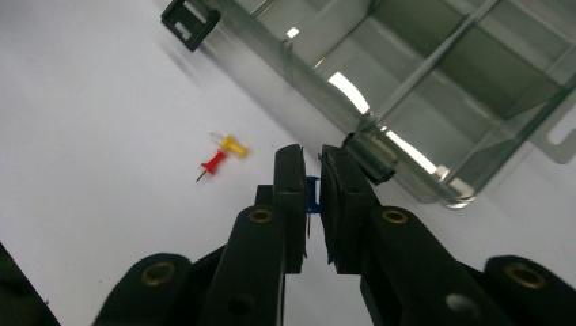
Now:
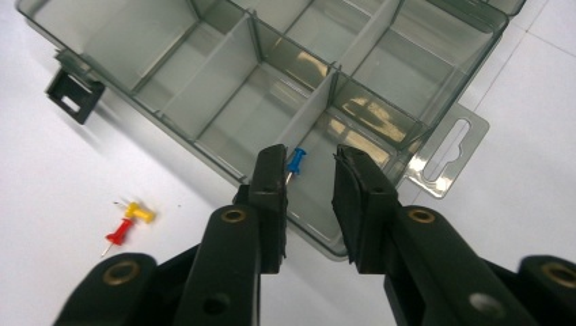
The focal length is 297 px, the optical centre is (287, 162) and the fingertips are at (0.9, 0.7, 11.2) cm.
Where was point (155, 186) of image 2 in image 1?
[250, 124]
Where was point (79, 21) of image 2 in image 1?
out of view
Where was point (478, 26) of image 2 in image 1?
out of view
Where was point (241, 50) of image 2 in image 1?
[358, 0]
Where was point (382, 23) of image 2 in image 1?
out of view
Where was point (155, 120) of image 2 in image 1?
[273, 53]
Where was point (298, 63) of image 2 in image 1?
[417, 14]
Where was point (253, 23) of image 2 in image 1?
out of view
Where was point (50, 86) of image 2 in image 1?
[167, 9]
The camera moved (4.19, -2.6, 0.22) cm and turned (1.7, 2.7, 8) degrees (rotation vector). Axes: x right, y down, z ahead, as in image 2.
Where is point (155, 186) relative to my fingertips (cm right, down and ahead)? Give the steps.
Match in image 1: (250, 124)
Lens distortion: small
With the camera's turn undone = (250, 124) rotated by (-1.7, -2.7, -8) degrees = (232, 139)
Shift in x = 232 - 155 = 77 px
Pixels from centre = 232 - 287 = -55 px
Depth = (focal length × move right - pixels from centre × move ahead) / shift = (297 × 4.19 - (-55) × 0.22) / 77 = (1244.43 - (-12.1)) / 77 = 1256.53 / 77 = 16.3 cm
Right of the camera = (x - centre x) × depth / focal length = (155 - 287) × 16.3 / 297 = -7.2 cm
Down from the camera = (y - centre y) × depth / focal length = (186 - 162) × 16.3 / 297 = 1.3 cm
From the fingertips = (right, down, depth) - fingertips = (-7.2, 1.3, 16.3) - (0.9, 0.7, 11.2) = (-8.1, 0.6, 5.1) cm
Would closing now pinch that exact spot? no
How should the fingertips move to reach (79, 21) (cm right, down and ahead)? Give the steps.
Match in image 1: out of view, so can't triangulate
Estimated depth ≈ 16.3 cm
Right of the camera ≈ -11.6 cm
Down from the camera ≈ -7.9 cm
From the fingertips = (right, down, depth) - fingertips = (-11.6, -7.9, 16.3) - (0.9, 0.7, 11.2) = (-12.5, -8.6, 5.1) cm
Would closing now pinch that exact spot? no
